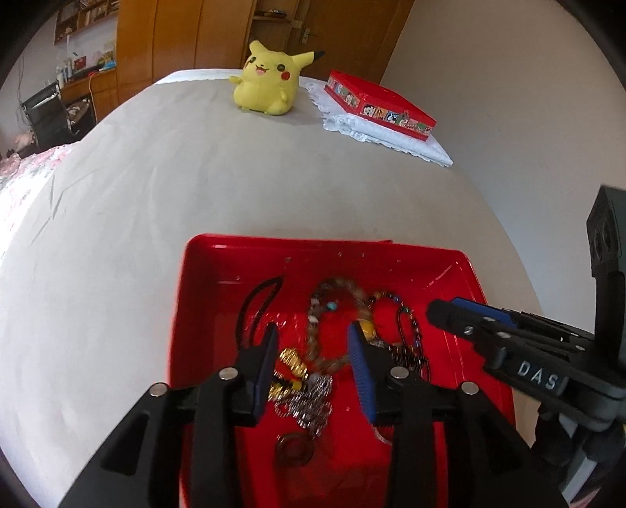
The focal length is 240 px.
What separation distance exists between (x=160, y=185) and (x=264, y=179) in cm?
13.8

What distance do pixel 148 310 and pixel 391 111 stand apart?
22.78 inches

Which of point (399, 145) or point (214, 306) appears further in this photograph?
point (399, 145)

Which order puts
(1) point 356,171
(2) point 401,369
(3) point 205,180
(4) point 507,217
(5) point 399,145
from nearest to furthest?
(2) point 401,369 → (3) point 205,180 → (1) point 356,171 → (5) point 399,145 → (4) point 507,217

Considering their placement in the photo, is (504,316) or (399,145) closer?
(504,316)

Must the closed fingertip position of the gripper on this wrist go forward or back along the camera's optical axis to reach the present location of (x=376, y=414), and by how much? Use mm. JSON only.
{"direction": "back", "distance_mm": 68}

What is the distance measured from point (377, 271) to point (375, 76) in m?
2.636

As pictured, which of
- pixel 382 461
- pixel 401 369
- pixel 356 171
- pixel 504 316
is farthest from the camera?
pixel 356 171

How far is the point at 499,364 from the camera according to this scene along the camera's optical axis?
72 millimetres

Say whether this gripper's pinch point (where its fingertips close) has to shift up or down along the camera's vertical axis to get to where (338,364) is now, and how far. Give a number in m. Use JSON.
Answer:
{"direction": "down", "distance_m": 0.043}

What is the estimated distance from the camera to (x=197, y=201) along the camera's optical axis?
245mm

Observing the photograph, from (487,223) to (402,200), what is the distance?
250mm

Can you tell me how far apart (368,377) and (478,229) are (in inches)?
17.60

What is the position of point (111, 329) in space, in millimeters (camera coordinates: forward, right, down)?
(148, -176, 55)

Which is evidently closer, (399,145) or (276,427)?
(276,427)

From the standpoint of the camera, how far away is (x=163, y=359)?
0.153 metres

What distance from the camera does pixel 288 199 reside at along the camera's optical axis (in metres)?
0.282

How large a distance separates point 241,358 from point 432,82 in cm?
194.8

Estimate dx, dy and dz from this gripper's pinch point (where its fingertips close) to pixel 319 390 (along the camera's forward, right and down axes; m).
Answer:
(0.035, 0.005, 0.060)

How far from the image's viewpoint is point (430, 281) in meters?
0.246

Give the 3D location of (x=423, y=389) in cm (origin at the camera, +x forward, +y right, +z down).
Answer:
(6.5, 3.6, 4.0)

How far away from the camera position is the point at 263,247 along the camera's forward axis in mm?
168

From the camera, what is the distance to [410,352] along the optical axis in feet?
0.666

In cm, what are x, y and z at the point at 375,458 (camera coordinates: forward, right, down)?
(14.8, 5.2, 16.2)

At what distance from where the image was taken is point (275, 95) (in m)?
0.369

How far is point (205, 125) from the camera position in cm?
34.2

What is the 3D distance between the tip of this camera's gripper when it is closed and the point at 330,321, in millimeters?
82
